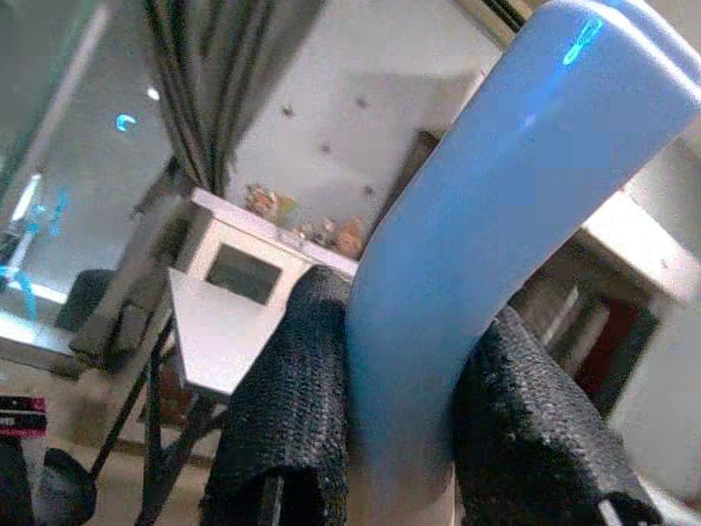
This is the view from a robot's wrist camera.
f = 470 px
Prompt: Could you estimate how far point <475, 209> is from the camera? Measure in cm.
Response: It's 6.3 centimetres away.

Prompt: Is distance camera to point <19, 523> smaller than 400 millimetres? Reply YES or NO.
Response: NO

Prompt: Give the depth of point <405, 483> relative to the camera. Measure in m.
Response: About 0.076 metres.

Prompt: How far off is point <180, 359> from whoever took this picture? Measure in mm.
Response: Looks like 684 millimetres.

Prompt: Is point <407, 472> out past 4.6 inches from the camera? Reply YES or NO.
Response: NO

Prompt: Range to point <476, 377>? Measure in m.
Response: I'd estimate 0.067 metres.

